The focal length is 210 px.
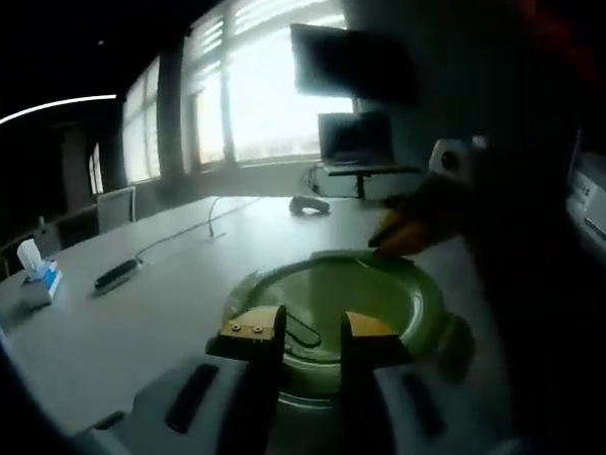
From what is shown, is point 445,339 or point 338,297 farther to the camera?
point 338,297

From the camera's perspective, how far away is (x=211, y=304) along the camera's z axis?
263 millimetres

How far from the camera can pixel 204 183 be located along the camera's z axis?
182.9 centimetres

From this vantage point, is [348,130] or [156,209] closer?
[348,130]

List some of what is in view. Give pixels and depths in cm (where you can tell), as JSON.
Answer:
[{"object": "container", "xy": [423, 332], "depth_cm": 10.6}, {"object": "phone", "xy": [114, 276]}, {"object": "white table", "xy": [109, 338]}, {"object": "tissue box", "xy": [38, 284]}, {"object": "mouse", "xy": [310, 204], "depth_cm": 67.8}, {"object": "monitor", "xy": [354, 140], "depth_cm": 91.8}]

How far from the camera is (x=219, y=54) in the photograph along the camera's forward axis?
55.25 inches

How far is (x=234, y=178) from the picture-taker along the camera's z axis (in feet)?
5.337

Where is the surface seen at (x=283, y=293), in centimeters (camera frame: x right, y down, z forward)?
(-1.6, 5.6, 17.6)

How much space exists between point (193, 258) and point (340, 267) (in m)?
0.336

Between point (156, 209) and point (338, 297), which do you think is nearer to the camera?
point (338, 297)

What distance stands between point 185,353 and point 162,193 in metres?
2.743

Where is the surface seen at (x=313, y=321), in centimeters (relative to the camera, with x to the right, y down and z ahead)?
(0.7, 6.7, 14.2)

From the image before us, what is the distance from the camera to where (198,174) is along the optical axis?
1.842 meters

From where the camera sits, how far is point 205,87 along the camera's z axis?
159.5 centimetres

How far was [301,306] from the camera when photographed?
16.0 centimetres

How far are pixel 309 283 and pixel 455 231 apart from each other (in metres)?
0.167

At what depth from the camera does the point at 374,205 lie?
0.708 meters

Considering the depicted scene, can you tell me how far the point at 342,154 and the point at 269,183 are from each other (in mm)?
698
